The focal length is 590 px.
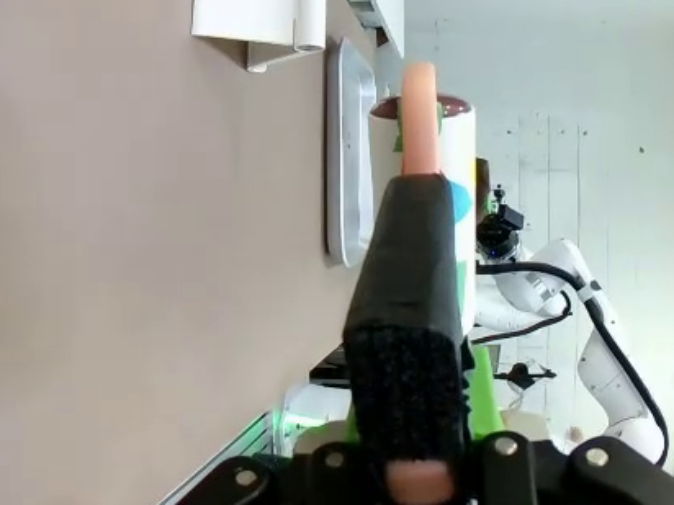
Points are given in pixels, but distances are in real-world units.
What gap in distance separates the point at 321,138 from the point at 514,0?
12.355 ft

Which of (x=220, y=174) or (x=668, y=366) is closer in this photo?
(x=220, y=174)

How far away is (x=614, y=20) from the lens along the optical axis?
3883mm

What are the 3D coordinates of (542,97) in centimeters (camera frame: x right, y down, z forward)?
(152.6, -116.9, 413.4)

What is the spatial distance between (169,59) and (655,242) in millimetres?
4347

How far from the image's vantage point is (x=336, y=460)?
105 mm

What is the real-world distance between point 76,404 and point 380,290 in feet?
0.904

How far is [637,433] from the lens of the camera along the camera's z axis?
3.201 feet

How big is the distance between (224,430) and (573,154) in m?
4.120

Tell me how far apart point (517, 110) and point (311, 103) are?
12.349 feet

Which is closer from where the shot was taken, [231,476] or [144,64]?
[231,476]

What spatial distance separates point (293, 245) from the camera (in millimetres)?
722

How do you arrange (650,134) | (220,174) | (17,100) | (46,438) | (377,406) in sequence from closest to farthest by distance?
(377,406) → (17,100) → (46,438) → (220,174) → (650,134)

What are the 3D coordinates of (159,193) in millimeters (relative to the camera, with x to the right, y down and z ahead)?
(-128, -41, 411)

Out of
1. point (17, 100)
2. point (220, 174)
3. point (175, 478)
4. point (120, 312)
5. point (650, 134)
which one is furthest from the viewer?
point (650, 134)

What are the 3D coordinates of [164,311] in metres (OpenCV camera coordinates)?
(-0.127, 0.043, 0.421)

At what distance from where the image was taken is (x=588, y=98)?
405.2 cm

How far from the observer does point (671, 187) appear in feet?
12.883

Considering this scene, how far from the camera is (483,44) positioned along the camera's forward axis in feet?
13.860

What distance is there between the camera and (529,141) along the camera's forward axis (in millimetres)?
4167

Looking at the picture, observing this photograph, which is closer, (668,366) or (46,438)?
(46,438)

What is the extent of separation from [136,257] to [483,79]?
4254mm

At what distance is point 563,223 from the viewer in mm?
4124
